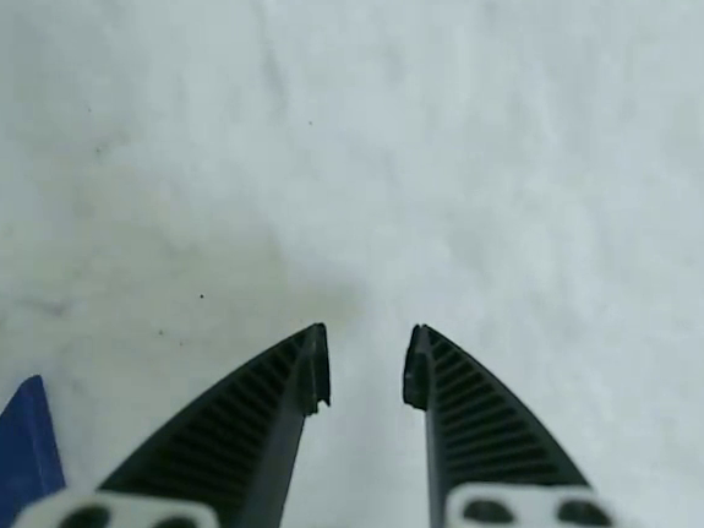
the dark blue triangle at (10, 462) minus the spot at pixel (31, 526) depth	7.9 centimeters.
the spot at pixel (654, 415) depth value	14.3 centimeters.
camera depth of the spot at pixel (94, 359)	15.4 centimeters.
estimated depth of the spot at pixel (52, 136)	14.6 centimeters.
